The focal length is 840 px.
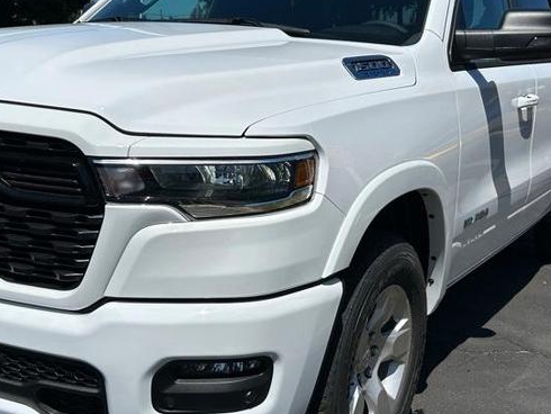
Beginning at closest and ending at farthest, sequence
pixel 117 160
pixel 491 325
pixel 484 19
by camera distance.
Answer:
pixel 117 160, pixel 484 19, pixel 491 325

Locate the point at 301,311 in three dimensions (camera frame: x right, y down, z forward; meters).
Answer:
(0.07, 0.28, 2.28)

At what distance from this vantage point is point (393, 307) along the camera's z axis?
2929mm

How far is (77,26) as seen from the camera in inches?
132

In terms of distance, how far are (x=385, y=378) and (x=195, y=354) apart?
110cm

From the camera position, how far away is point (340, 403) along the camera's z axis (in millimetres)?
2599

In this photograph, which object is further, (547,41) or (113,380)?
(547,41)

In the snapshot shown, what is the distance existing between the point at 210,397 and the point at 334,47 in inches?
56.1

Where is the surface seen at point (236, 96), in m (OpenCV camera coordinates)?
(-0.11, -0.31, 2.34)

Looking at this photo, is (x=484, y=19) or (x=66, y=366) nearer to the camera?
(x=66, y=366)

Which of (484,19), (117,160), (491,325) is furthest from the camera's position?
(491,325)

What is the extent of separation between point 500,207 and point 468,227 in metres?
0.49

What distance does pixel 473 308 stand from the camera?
5218 mm

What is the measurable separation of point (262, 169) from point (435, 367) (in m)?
2.37

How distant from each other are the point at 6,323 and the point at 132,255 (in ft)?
1.41

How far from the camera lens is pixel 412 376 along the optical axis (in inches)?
125

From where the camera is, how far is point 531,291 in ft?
18.7

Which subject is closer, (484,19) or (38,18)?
(484,19)

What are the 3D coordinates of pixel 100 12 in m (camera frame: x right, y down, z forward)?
(-0.88, -0.97, 4.19)

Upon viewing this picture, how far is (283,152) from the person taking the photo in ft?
7.31

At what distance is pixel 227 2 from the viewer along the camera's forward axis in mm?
3864

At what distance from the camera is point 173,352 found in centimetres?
218

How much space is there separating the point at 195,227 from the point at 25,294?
520 millimetres
